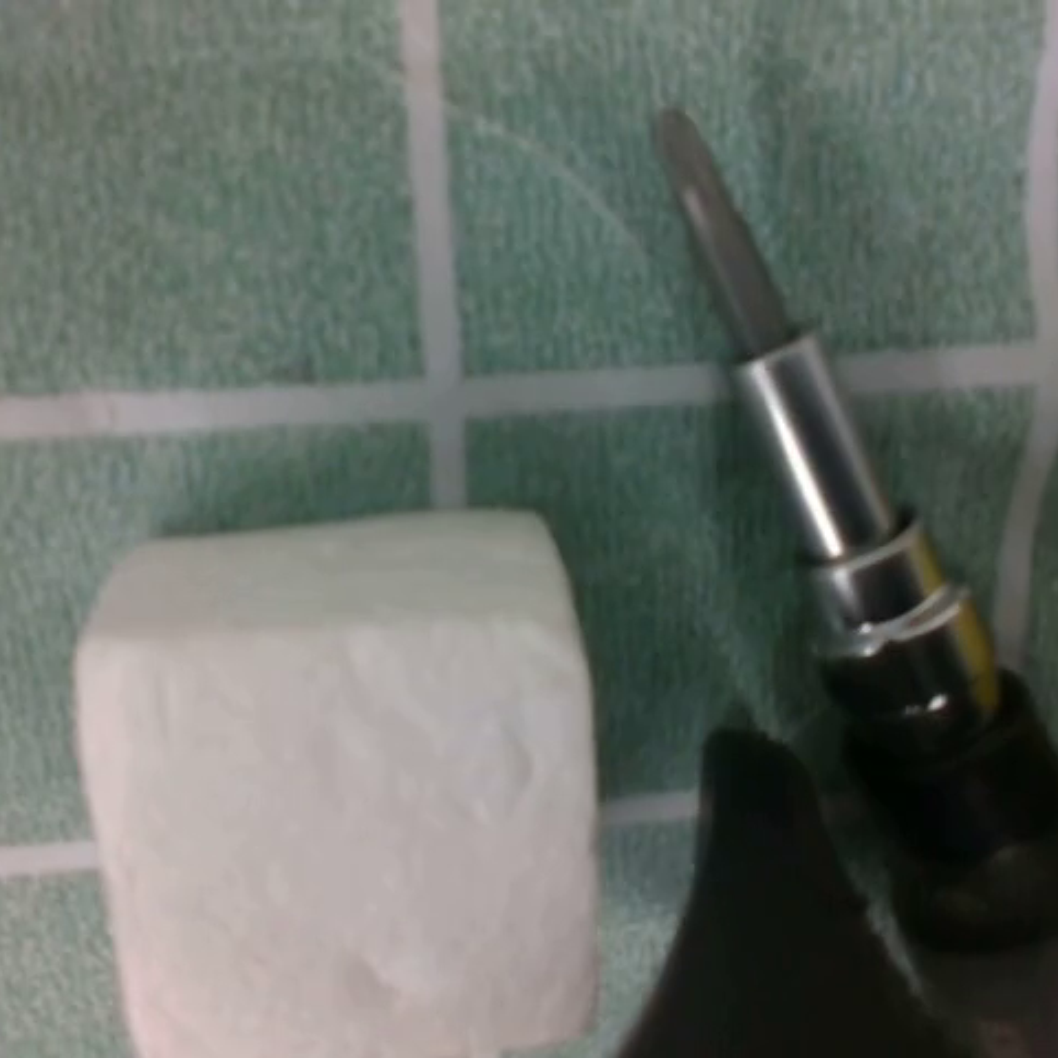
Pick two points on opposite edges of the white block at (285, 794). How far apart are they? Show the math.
Actual size ≈ 3.4 cm
Endpoints: (90, 805), (594, 777)
Apparent size = √((594 − 90)² + (805 − 777)²) = 505 px
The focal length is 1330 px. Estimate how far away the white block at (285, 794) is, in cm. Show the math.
Distance from the camera = focal length × actual size ÷ apparent size = 1330 × 3.4 ÷ 505 = 9.0 cm
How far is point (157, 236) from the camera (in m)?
0.101
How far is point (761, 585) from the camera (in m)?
0.116
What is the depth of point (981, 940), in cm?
11.1
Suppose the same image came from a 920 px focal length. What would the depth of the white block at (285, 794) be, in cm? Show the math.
Distance from the camera = focal length × actual size ÷ apparent size = 920 × 3.4 ÷ 505 = 6.2 cm
